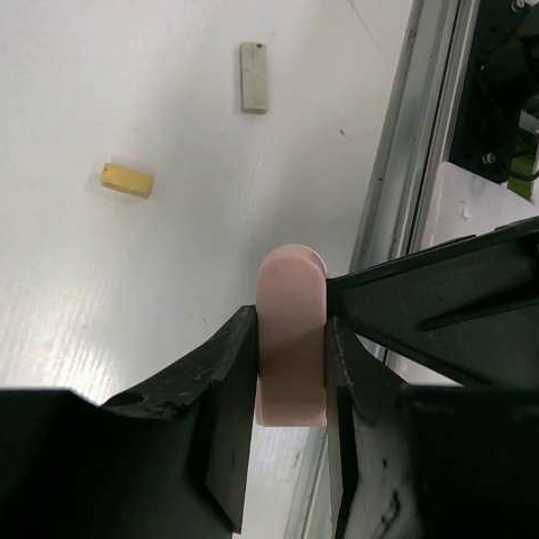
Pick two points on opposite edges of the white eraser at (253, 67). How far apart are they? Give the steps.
Real size ~ 5.6 cm
Edge pixels: (253, 43), (255, 112)
Apparent size = sqrt((255 - 253)**2 + (112 - 43)**2) = 69 px
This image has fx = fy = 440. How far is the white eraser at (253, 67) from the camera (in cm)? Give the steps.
Distance = focal length * real size / apparent size = 440 * 5.6 / 69 = 35.7 cm
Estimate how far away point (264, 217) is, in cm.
35.9
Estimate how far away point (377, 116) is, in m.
0.403
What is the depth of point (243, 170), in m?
0.354
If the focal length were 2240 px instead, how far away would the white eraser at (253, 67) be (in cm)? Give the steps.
Distance = focal length * real size / apparent size = 2240 * 5.6 / 69 = 181.8 cm
